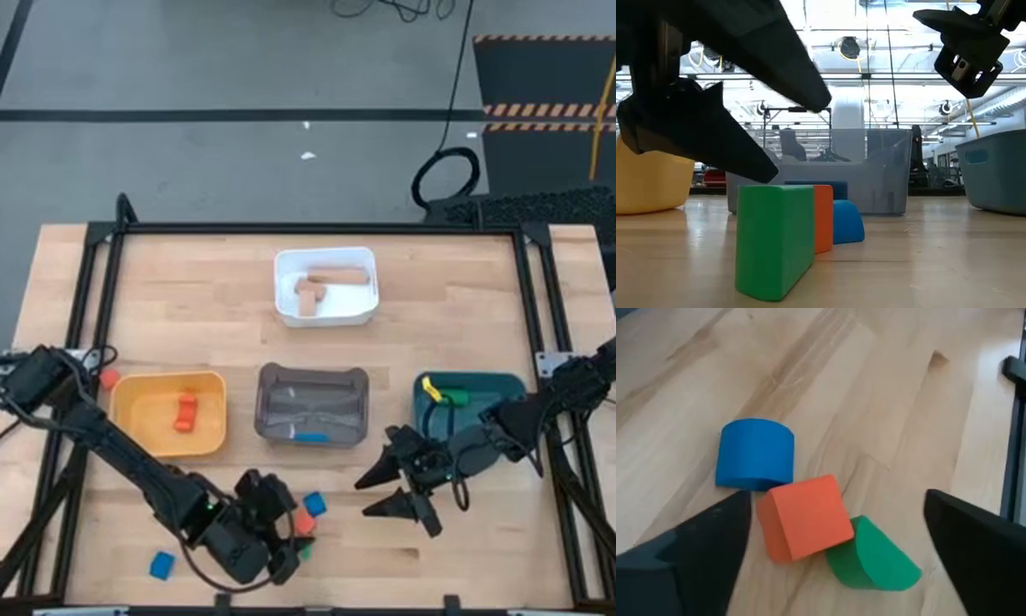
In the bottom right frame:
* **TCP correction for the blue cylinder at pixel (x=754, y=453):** Left 34 mm / up 12 mm
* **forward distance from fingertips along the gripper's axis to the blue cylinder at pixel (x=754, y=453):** 26 mm
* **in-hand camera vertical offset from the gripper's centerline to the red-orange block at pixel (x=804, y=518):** Down 8 mm
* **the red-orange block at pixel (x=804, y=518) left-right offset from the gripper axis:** Left 12 mm
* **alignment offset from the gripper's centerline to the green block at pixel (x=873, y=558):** Right 17 mm / down 27 mm
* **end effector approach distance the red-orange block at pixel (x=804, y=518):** 5 mm
